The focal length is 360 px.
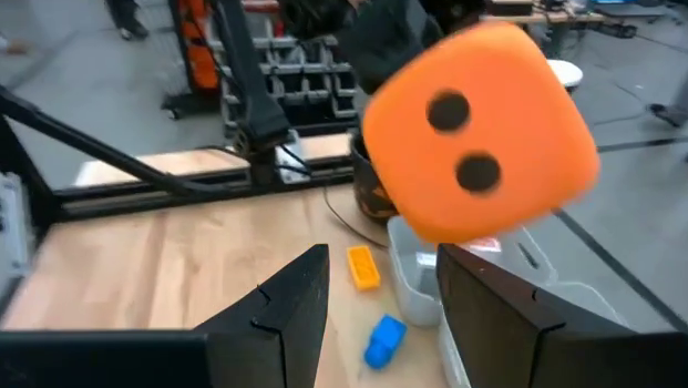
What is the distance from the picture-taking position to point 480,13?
27.5 centimetres

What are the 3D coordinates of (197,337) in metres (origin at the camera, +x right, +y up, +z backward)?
(-0.014, -0.014, -0.034)

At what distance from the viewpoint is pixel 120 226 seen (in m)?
0.597

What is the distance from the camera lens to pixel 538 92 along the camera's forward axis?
132 mm

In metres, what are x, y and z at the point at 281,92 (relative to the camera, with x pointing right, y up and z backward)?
(-0.383, 0.624, -2.203)

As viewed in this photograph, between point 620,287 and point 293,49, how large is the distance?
6.735 feet

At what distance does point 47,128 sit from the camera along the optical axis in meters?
0.500

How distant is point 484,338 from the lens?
75 millimetres

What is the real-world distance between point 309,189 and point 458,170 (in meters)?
0.554

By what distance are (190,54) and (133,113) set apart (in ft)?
2.022

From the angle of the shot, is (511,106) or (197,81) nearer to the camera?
(511,106)

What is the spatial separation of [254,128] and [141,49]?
3856mm

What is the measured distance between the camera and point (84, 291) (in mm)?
498

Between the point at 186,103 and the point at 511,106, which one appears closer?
the point at 511,106

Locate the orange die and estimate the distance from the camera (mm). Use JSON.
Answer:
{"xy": [478, 134], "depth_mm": 141}

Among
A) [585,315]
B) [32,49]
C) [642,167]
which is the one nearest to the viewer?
[585,315]

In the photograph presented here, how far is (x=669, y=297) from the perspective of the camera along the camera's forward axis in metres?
1.521

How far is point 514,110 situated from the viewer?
135 mm
